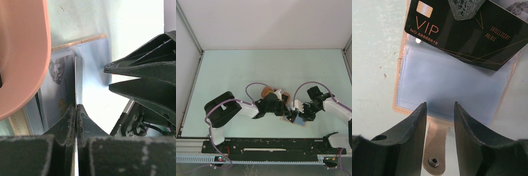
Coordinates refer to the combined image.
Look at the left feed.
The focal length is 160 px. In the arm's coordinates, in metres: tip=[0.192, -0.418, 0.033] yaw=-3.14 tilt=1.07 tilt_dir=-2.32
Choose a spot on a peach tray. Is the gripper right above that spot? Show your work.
Peach tray: at (28, 55)
Spot straight below the gripper: (64, 104)
Offset right in the image ≈ -0.053 m
Offset up in the image ≈ 0.047 m
Image right, in the arm's axes = (cos(yaw), sin(yaw)) = (cos(-3.14), sin(-3.14)) = (-1.000, -0.002)
Image up, in the arm's axes = (-sin(yaw), cos(yaw)) = (0.002, -1.000)
Move = offset right × image right + offset up × image up = -0.053 × (-1.000, -0.002) + 0.047 × (0.002, -1.000) = (0.053, -0.047) m
New position = tip + move = (0.192, -0.418) + (0.053, -0.047) = (0.245, -0.465) m
Length of the move = √(0.053² + (-0.047)²) = 0.071 m
Lined up (within 0.02 m)? 0.071 ≥ 0.02, so no
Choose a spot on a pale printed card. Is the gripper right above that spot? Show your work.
Pale printed card: at (58, 86)
Spot straight below the gripper: (64, 104)
Offset right in the image ≈ -0.013 m
Offset up in the image ≈ 0.021 m
Image right, in the arm's axes = (cos(yaw), sin(yaw)) = (cos(-3.14), sin(-3.14)) = (-1.000, -0.002)
Image up, in the arm's axes = (-sin(yaw), cos(yaw)) = (0.002, -1.000)
Move = offset right × image right + offset up × image up = -0.013 × (-1.000, -0.002) + 0.021 × (0.002, -1.000) = (0.013, -0.021) m
New position = tip + move = (0.192, -0.418) + (0.013, -0.021) = (0.205, -0.439) m
Length of the move = √(0.013² + (-0.021)²) = 0.025 m
Lined up (within 0.02 m)? 0.025 ≥ 0.02, so no
